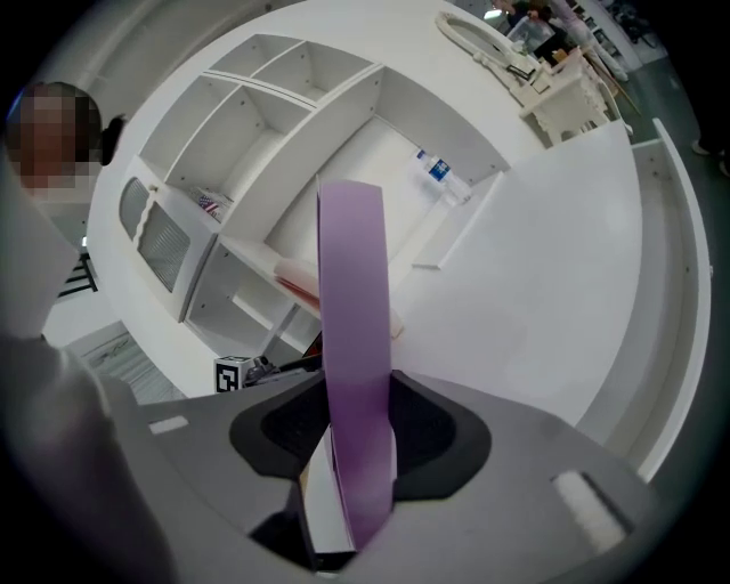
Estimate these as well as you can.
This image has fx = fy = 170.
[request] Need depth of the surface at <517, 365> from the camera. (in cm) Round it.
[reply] 14 cm.
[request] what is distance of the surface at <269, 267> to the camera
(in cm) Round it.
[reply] 40 cm.
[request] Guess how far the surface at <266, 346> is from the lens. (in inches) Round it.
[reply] 15 in.
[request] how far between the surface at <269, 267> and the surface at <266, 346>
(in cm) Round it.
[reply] 20 cm.
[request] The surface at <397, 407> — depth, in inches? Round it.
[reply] 3 in.
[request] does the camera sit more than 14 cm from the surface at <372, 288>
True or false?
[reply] False.
